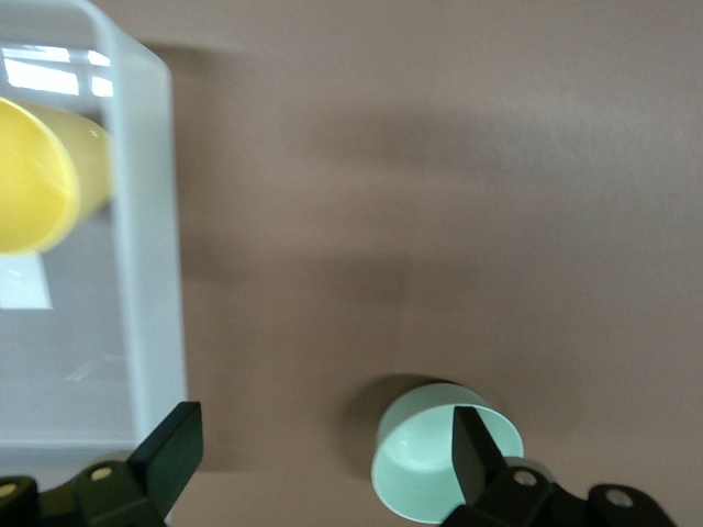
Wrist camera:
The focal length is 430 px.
| fingertip-to-small white label at x=23, y=277 lateral offset | left 22.3 cm |
| the yellow cup at x=55, y=170 lateral side vs the fingertips | left |
| TCP approach offset of the yellow cup at x=55, y=170 | 11.8 cm |
| forward reach from the fingertips to the small white label at x=23, y=277 | 13.7 cm |
